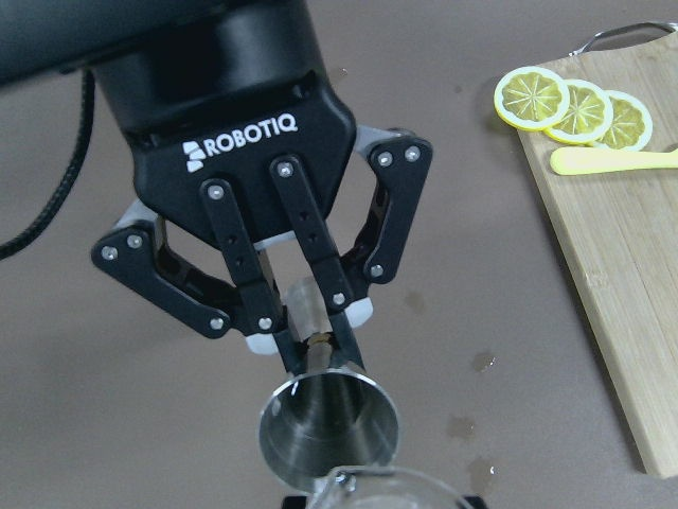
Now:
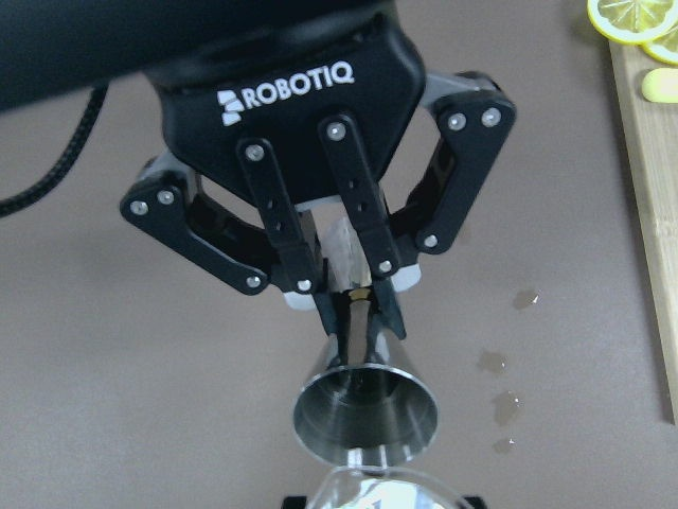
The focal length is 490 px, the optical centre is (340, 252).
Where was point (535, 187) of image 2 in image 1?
[475, 256]
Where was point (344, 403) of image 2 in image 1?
[309, 436]
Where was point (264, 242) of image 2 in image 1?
[226, 289]
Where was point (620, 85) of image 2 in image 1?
[532, 164]
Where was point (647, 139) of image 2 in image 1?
[563, 206]
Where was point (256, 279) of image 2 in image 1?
[220, 320]
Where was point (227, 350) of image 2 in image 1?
[193, 445]
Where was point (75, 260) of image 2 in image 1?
[36, 365]
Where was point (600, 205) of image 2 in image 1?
[535, 267]
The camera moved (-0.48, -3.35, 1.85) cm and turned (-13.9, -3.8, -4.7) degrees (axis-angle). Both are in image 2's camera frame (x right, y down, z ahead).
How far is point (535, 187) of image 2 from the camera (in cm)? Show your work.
In image 1: (475, 256)
Lens distortion: small
With the camera's turn undone = (475, 256) rotated by (13.9, 3.8, 4.7) degrees = (519, 147)
Disparity in y = 147 - 187 = -40 px
Pixels from centre = 147 - 252 = -105 px
Depth = (focal length * move down - pixels from centre * move ahead) / disparity = (490 * (-3.35) - (-105) * 1.85) / (-40) = (-1641.5 - (-194.25)) / (-40) = -1447.25 / (-40) = 36.2 cm
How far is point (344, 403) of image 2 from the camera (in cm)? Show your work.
In image 1: (309, 436)
Lens distortion: small
With the camera's turn undone = (309, 436) rotated by (13.9, 3.8, 4.7) degrees = (333, 308)
Disparity in y = 308 - 403 = -95 px
Pixels from centre = 308 - 252 = 56 px
Depth = (focal length * move down - pixels from centre * move ahead) / disparity = (490 * (-3.35) - 56 * 1.85) / (-95) = (-1641.5 - 103.6) / (-95) = -1745.1 / (-95) = 18.4 cm
